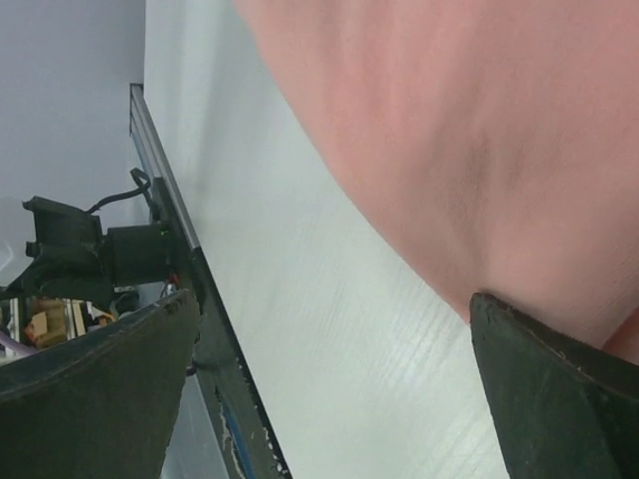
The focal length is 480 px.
distance pixel 98,420 to pixel 120,216 (inches) = 29.8
pixel 253,334 camera depth (inches) = 13.8
range to pixel 120,216 (inches) = 31.4
pixel 98,420 depth (inches) = 3.7
sensor-to-pixel 225,461 distance (inches) = 17.3
estimated depth of pixel 179,393 (inches) = 5.3
pixel 532,57 camera range (inches) = 4.1
